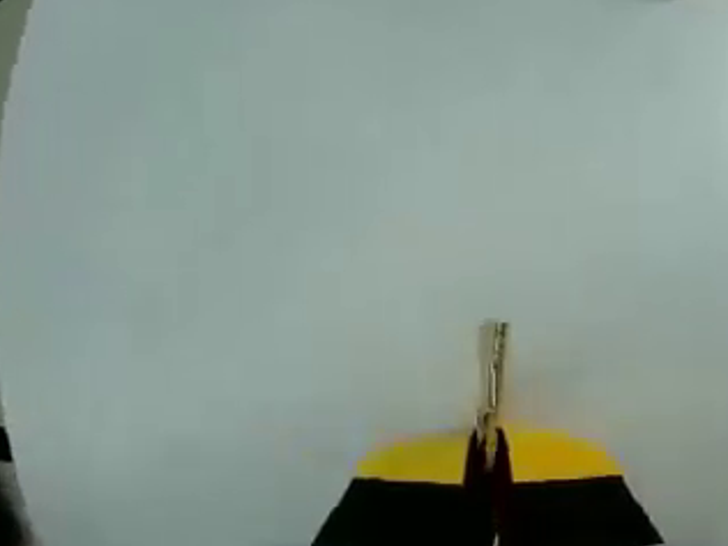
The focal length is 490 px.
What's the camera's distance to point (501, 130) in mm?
around 162 millimeters
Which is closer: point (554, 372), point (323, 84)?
point (554, 372)
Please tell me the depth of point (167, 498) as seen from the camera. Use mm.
around 132 millimeters
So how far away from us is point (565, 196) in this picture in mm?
around 150 millimeters
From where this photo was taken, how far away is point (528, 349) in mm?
around 135 millimeters
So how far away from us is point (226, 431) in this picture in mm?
around 138 millimeters
